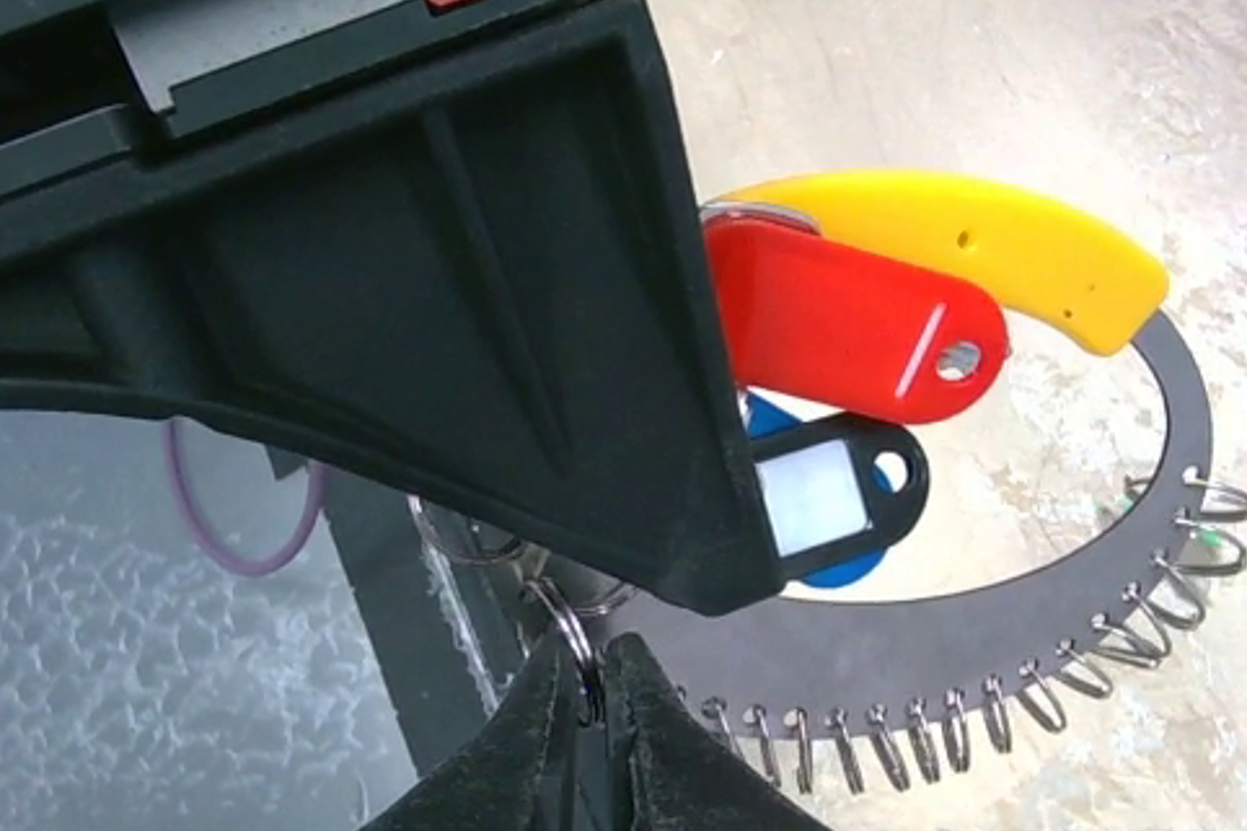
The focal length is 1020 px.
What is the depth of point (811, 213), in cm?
12.4
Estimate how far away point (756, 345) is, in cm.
12.8
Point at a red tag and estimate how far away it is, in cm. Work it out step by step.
Location: (852, 330)
Edge pixels: (821, 403), (866, 254)
Apparent span = √((866 − 821)² + (403 − 254)²) = 156 px
True span ≈ 1.9 cm
Distance from the camera = focal length × true span ÷ apparent span = 1020 × 1.9 ÷ 156 = 12.4 cm
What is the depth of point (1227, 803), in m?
0.39
